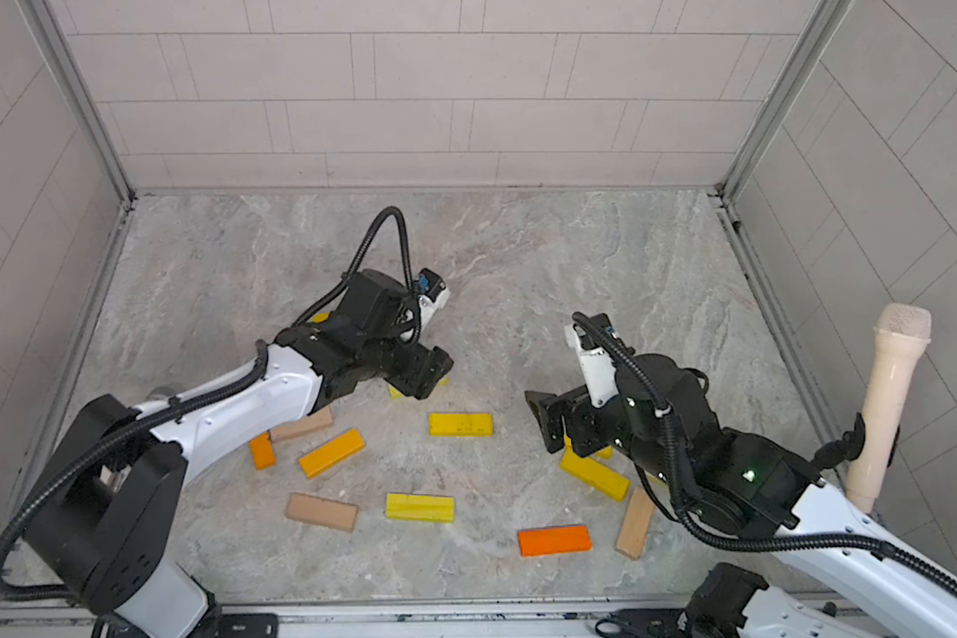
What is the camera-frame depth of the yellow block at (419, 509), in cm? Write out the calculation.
Real size ≈ 9.6 cm
Edge pixels: (383, 509), (455, 509)
Size in the image = 455 − 383 = 72 px
Focal length ≈ 640 px
Distance from the camera = focal length × real size / size in the image = 640 × 9.6 / 72 = 85.3 cm
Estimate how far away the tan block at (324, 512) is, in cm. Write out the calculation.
Real size ≈ 9.8 cm
Edge pixels: (288, 506), (359, 519)
Size in the image = √((359 − 288)² + (519 − 506)²) = 72 px
Distance from the camera = focal length × real size / size in the image = 640 × 9.8 / 72 = 87.1 cm
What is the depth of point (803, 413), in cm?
94.2
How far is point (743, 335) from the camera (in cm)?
102.2
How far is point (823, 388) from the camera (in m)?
1.002
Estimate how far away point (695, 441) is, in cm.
55.5
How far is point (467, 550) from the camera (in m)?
0.819
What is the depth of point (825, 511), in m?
0.503
